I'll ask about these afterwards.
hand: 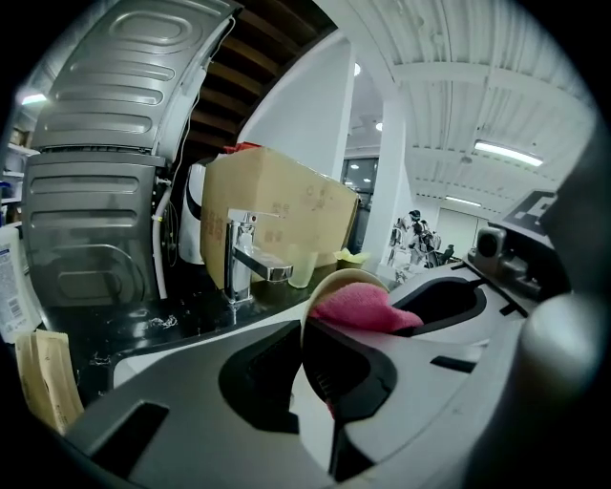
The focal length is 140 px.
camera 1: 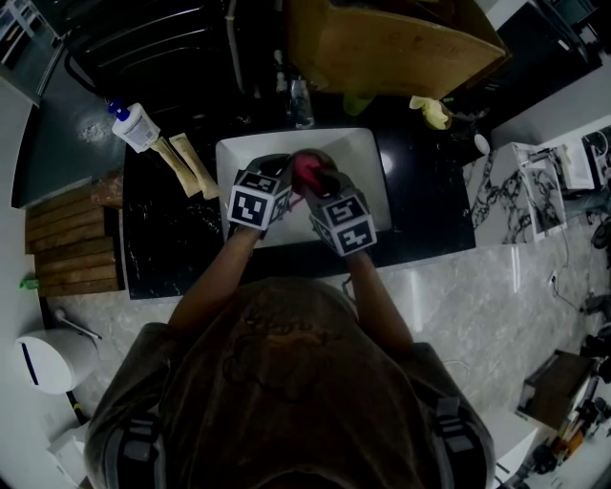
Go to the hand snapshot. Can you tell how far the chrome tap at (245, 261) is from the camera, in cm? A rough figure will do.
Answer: 19 cm
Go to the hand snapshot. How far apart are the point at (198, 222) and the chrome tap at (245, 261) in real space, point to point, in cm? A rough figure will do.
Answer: 100 cm
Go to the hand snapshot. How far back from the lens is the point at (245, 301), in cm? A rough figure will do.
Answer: 26 cm
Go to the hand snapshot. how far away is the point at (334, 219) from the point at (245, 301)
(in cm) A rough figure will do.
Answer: 43 cm
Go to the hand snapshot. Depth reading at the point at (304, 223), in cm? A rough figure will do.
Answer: 44 cm
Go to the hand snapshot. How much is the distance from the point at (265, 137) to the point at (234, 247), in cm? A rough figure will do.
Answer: 150 cm
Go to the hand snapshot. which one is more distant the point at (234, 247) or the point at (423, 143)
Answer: the point at (423, 143)
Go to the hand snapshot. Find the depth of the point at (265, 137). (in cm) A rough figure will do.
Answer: 123 cm
